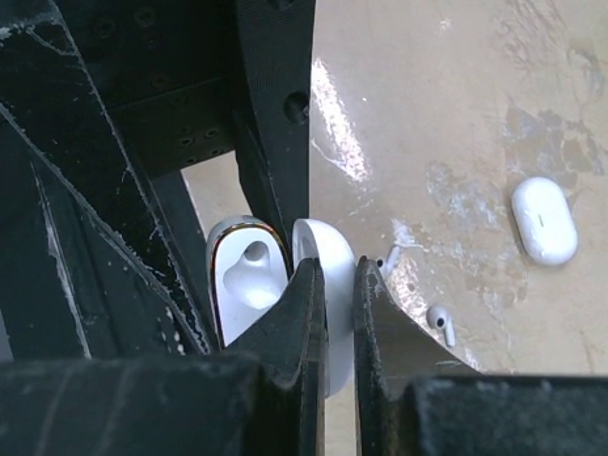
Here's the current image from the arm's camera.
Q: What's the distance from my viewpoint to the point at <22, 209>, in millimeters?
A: 396 mm
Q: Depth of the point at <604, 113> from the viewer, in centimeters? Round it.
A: 40 cm
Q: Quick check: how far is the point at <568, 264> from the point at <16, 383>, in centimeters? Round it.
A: 41 cm
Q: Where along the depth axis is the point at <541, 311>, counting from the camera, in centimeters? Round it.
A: 38 cm
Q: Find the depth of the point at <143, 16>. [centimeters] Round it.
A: 13 cm
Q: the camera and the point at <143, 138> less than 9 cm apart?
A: no
